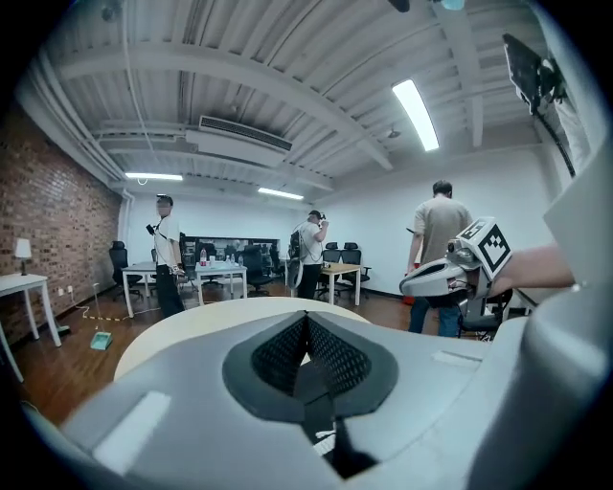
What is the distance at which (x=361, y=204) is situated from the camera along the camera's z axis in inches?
131.72

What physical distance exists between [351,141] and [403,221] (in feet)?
6.028

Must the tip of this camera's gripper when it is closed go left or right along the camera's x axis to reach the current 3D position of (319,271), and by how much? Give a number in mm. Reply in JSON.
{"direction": "right", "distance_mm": 193}

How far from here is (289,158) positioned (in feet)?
9.492

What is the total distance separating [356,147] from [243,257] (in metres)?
3.227

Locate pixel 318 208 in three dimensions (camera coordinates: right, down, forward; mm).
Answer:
(402, -1095, 4558)

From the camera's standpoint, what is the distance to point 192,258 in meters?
3.490

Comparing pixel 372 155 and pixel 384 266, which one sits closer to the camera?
pixel 372 155

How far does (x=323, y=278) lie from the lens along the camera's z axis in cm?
264.3

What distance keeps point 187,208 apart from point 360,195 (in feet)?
15.283

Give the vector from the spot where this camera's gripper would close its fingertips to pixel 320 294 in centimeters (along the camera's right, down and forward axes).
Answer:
(30.7, 109.6, 293.0)

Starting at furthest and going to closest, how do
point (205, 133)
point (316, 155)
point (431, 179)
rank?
point (316, 155) → point (431, 179) → point (205, 133)

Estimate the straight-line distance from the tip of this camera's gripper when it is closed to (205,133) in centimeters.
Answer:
248.4

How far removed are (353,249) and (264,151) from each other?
2804mm

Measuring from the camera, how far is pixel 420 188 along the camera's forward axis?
2.247 m

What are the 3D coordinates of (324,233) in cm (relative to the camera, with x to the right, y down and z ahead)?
(24.5, -12.1, 192.1)

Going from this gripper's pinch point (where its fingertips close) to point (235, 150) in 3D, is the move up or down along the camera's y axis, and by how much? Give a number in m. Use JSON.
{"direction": "up", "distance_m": 1.547}

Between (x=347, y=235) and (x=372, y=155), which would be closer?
(x=372, y=155)

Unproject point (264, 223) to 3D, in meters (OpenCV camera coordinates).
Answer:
(-1.382, -0.625, 4.714)

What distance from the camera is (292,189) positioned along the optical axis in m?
4.580

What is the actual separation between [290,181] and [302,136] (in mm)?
1888

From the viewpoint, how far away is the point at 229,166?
2.994 metres

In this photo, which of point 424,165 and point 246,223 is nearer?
point 424,165

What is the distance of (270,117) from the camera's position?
5.654 feet

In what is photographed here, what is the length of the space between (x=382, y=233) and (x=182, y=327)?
339.0 centimetres

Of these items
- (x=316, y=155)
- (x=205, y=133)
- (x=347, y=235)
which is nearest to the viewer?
(x=205, y=133)

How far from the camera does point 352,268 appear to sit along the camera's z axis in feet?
7.927
